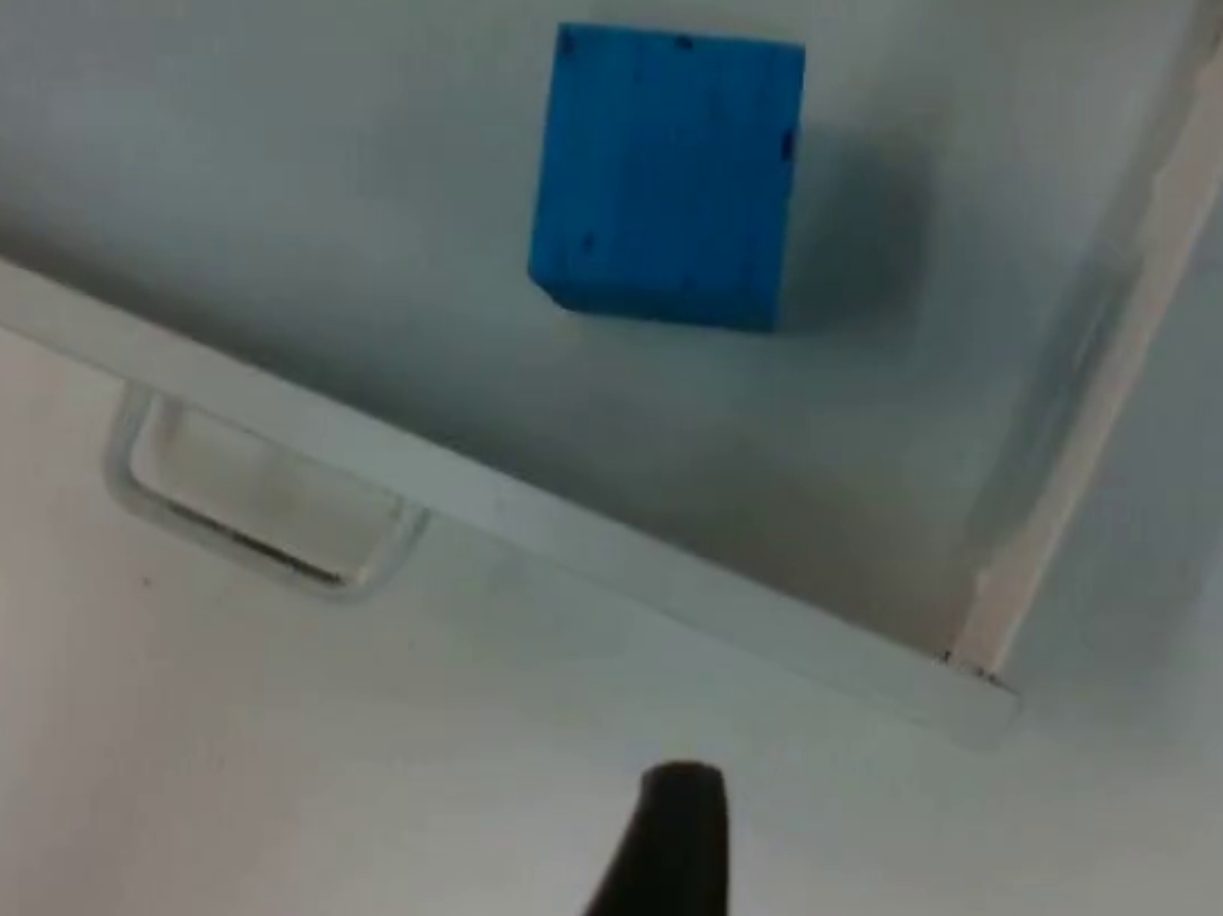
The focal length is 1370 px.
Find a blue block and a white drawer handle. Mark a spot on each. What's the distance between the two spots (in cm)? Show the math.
Blue block: pixel (669, 159), depth ≈ 26.8 cm
White drawer handle: pixel (341, 585), depth ≈ 32.2 cm
Difference in the image plane ≈ 11.6 cm
Depth difference = 32.2 - 26.8 = 5.4 cm
Distance = sqrt(difference in the image plane^2 + depth difference^2) = sqrt(11.6^2 + 5.4^2) = 12.8 cm
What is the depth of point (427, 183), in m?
0.334
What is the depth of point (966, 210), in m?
0.328
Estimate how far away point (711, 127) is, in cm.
26.8
